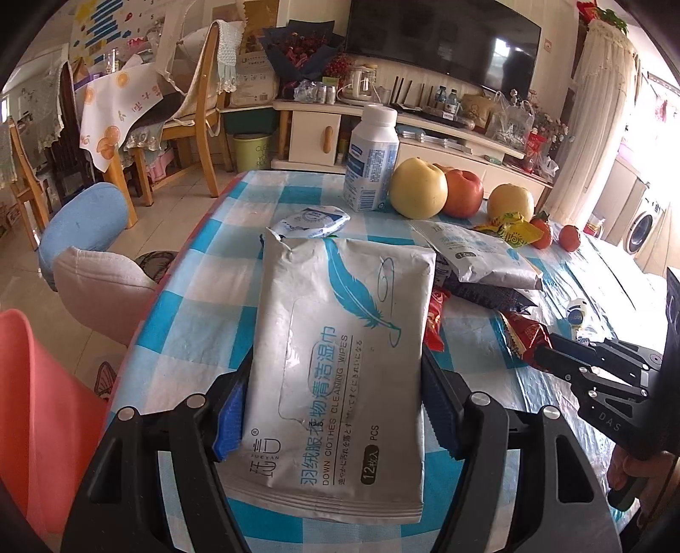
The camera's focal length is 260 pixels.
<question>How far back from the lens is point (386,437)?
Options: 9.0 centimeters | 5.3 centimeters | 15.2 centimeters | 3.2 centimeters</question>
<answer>9.0 centimeters</answer>
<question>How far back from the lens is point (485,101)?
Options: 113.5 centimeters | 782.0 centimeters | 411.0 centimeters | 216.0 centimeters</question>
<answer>113.5 centimeters</answer>
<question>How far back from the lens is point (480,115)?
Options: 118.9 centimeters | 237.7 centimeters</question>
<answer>118.9 centimeters</answer>
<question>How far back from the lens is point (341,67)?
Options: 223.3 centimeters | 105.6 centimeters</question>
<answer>105.6 centimeters</answer>
